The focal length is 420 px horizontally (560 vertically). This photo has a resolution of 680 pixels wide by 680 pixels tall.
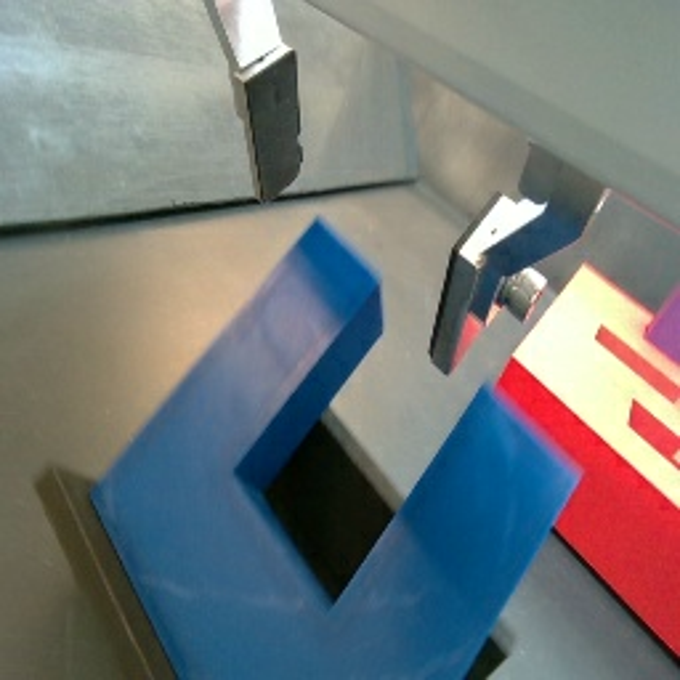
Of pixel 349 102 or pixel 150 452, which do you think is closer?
pixel 150 452

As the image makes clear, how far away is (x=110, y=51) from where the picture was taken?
268mm

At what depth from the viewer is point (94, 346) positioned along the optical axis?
0.656ft

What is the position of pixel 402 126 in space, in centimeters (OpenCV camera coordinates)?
(9.1, -20.8, 53.7)

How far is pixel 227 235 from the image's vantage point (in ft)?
1.001

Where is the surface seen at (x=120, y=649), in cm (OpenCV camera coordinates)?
(-5.2, 5.7, 10.0)

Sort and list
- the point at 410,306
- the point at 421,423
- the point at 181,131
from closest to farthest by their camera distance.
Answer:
the point at 421,423
the point at 181,131
the point at 410,306

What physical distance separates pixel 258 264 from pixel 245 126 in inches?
5.75

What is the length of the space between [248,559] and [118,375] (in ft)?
0.388

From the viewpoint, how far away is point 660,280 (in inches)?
16.85

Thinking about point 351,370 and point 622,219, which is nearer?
point 351,370

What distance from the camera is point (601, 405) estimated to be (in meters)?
0.230

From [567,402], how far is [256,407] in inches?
6.82

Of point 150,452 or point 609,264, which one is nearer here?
point 150,452

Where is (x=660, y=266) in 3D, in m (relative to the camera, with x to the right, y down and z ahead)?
(0.340, -0.057, 0.427)

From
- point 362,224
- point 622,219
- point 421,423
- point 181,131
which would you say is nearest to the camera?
point 421,423

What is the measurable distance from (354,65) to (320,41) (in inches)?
2.23

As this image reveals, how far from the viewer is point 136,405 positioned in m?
0.189

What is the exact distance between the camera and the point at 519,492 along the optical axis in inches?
4.22

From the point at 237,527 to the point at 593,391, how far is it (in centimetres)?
21.5

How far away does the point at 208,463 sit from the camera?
0.402 feet

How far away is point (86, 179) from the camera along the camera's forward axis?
25.0 centimetres

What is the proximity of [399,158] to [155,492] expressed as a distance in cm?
47.1
